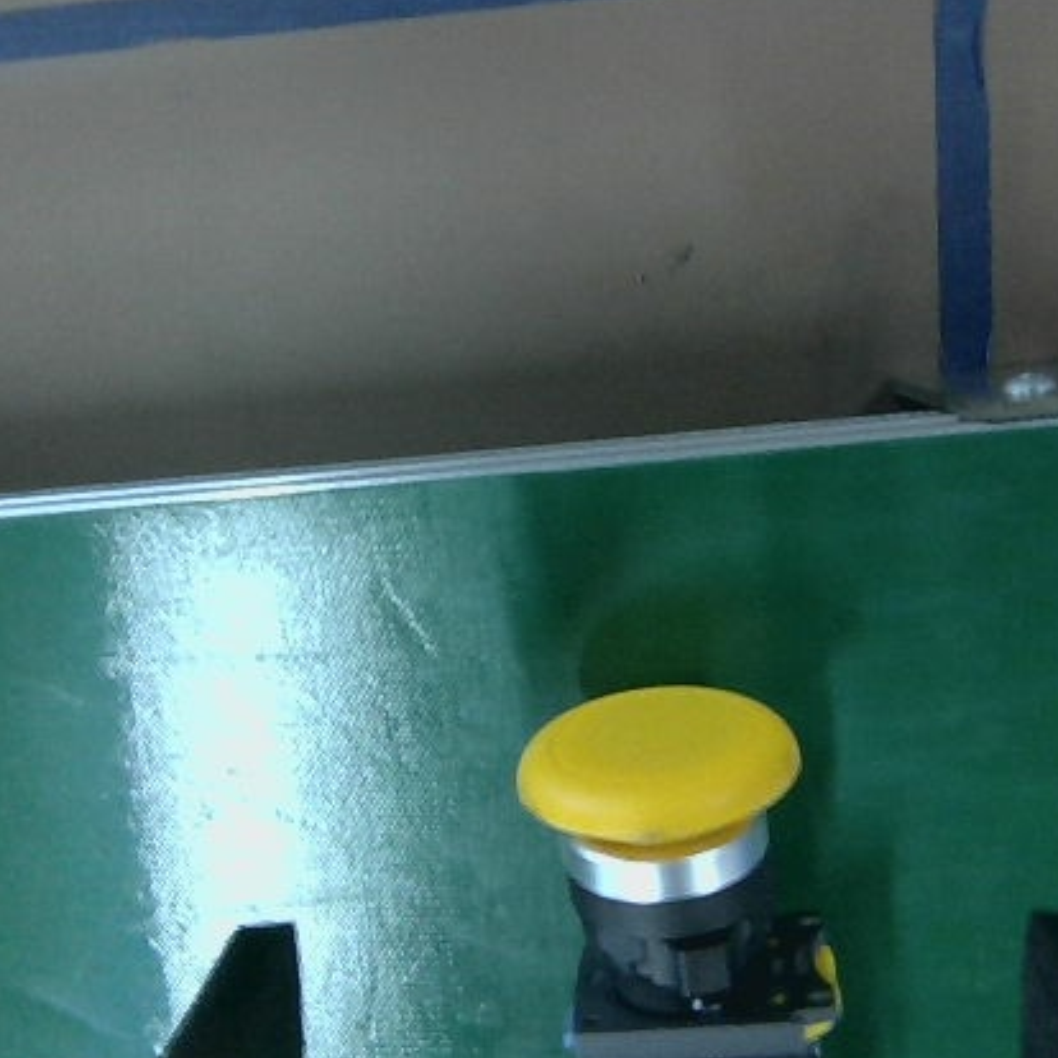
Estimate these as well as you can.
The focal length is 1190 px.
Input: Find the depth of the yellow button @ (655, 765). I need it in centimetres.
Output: It's roughly 17.0 centimetres from the lens.
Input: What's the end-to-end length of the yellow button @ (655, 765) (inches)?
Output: Looks like 1.6 inches.
